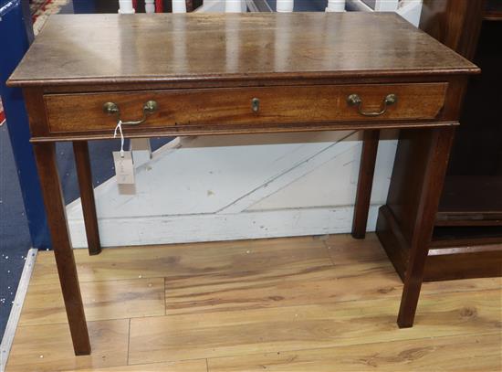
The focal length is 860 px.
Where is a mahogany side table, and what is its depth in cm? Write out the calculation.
Position in the image: (242, 100)
Edge pixels: (26, 100), (461, 100)
Apparent size = 461 − 26 = 435 px
True size ≈ 88.0 cm
Distance = focal length × true size ÷ apparent size = 860 × 88.0 ÷ 435 = 174.0 cm
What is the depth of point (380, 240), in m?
2.408
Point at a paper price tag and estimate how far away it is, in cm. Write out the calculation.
Position in the image: (124, 167)
Edge pixels: (119, 151), (127, 184)
Apparent size = √((127 − 119)² + (184 − 151)²) = 34 px
True size ≈ 8.6 cm
Distance = focal length × true size ÷ apparent size = 860 × 8.6 ÷ 34 = 217.5 cm
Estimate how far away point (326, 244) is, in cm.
239.4
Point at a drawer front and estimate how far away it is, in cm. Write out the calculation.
Position in the image: (247, 105)
Edge pixels: (47, 113), (442, 100)
Apparent size = √((442 − 47)² + (113 − 100)²) = 395 px
True size ≈ 78.6 cm
Distance = focal length × true size ÷ apparent size = 860 × 78.6 ÷ 395 = 171.1 cm
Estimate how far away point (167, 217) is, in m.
2.329
